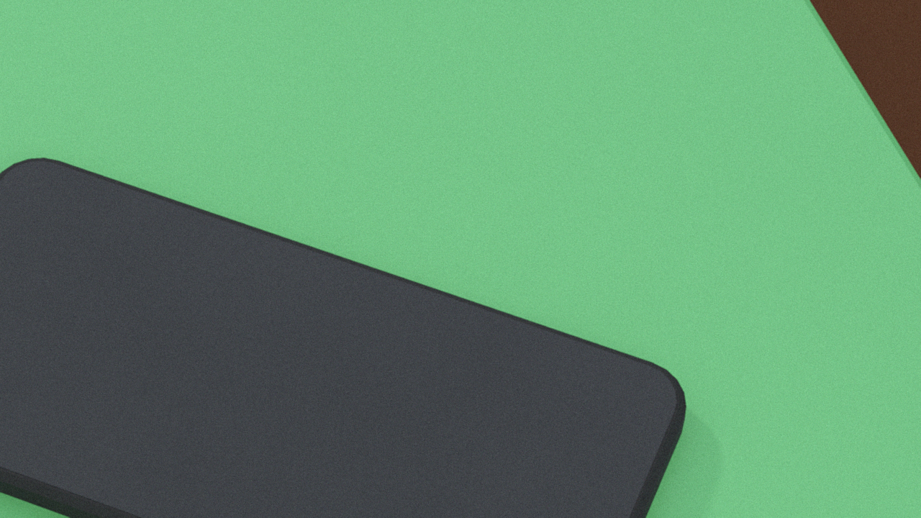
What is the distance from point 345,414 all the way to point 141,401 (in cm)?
4.0

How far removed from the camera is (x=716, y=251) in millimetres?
705

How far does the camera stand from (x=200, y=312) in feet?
2.252

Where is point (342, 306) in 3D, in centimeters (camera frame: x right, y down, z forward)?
(-2.3, 0.9, 68.7)

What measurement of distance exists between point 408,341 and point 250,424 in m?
0.036

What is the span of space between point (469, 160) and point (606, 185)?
0.029m

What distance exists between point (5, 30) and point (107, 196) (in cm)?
5.5

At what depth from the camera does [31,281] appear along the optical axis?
690 millimetres

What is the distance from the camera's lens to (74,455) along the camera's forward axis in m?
0.668

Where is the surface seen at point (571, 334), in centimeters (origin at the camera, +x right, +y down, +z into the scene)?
(2.2, 1.5, 69.4)

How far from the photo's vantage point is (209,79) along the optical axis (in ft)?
2.389

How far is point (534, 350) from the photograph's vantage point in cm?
68.2

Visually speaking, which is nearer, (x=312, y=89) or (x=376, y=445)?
(x=376, y=445)

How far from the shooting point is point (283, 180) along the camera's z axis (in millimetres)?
714

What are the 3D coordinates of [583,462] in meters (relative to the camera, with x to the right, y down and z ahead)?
(0.024, 0.039, 0.668)

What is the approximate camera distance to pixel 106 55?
0.731 m

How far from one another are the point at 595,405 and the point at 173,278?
89mm

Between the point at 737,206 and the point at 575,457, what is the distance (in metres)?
0.074

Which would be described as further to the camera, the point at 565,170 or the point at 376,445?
the point at 565,170

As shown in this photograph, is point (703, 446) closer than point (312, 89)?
Yes

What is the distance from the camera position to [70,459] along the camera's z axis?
0.668m
